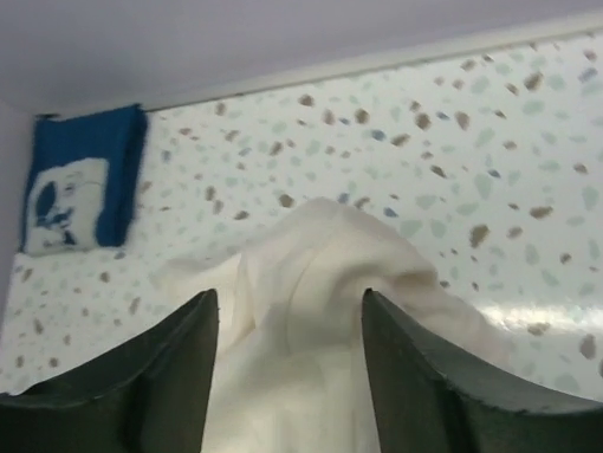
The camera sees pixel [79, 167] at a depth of 67.6 centimeters.
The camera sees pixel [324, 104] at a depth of 56.5 centimeters.
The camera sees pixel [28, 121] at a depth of 81.5 centimeters.
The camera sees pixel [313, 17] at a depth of 51.2 centimeters.
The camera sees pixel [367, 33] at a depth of 53.4 centimeters.
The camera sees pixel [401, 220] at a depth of 49.2 centimeters.
